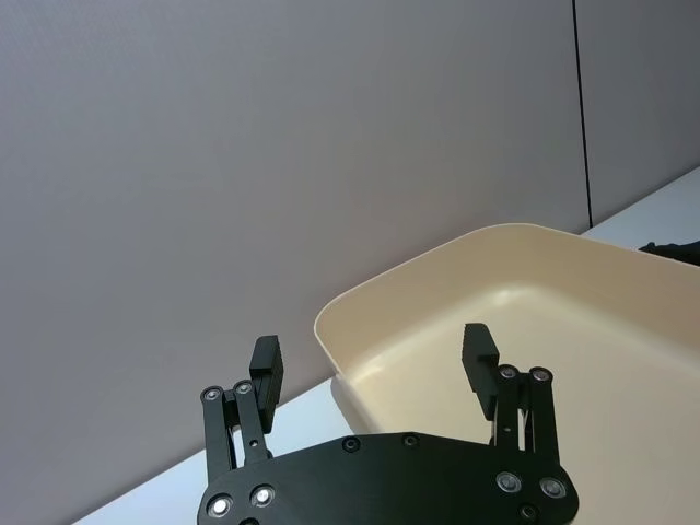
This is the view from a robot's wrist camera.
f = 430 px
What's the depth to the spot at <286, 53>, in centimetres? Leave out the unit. 33.8
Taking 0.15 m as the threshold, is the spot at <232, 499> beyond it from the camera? no
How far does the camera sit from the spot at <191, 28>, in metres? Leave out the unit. 0.305
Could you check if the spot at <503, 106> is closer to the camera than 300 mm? no
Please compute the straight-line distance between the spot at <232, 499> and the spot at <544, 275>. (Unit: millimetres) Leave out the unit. 394
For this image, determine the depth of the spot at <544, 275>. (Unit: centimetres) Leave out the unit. 43.3
